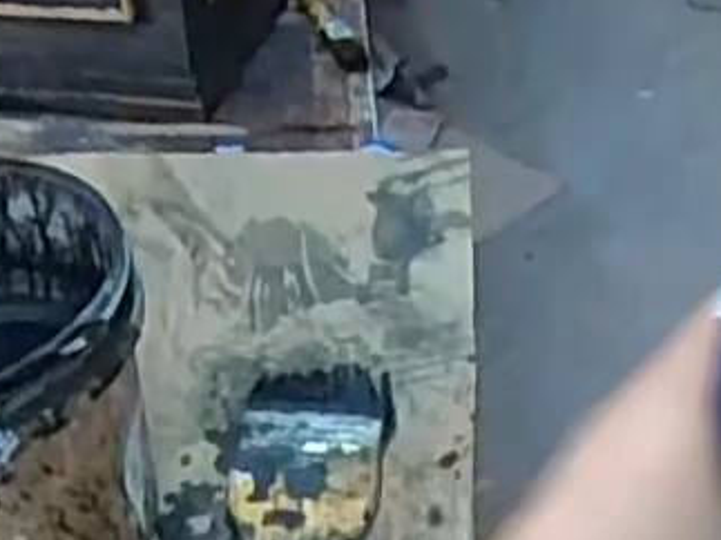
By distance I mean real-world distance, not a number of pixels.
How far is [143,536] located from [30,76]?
17.99 inches

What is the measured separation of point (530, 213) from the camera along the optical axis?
6.906 ft

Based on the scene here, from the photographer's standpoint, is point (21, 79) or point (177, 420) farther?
point (21, 79)

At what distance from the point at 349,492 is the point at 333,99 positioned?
41.2 centimetres

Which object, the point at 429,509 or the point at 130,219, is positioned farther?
the point at 130,219

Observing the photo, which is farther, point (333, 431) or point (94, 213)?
point (333, 431)

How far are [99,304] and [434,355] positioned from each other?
0.784 ft

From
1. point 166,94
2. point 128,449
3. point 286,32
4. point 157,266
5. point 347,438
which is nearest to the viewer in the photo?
point 128,449

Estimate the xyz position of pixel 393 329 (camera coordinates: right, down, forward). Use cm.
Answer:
(1.9, 3.3, 78.0)

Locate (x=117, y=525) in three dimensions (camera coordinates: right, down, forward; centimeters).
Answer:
(-11.3, 11.8, 64.5)

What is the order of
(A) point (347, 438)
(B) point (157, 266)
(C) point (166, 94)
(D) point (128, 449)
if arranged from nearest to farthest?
(D) point (128, 449)
(A) point (347, 438)
(B) point (157, 266)
(C) point (166, 94)

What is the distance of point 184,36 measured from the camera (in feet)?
3.233

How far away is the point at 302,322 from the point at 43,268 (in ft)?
0.514

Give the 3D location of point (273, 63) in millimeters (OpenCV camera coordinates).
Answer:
(-68, -160, 1082)

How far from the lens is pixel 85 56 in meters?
0.980

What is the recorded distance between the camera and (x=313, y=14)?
115.4 cm

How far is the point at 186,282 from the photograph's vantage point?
0.811 m

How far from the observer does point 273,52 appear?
3.619 ft

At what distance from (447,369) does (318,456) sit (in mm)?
92

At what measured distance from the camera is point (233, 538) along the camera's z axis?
0.682 meters

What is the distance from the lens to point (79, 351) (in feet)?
1.872

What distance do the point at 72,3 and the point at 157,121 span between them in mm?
100

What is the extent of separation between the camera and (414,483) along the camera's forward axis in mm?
705
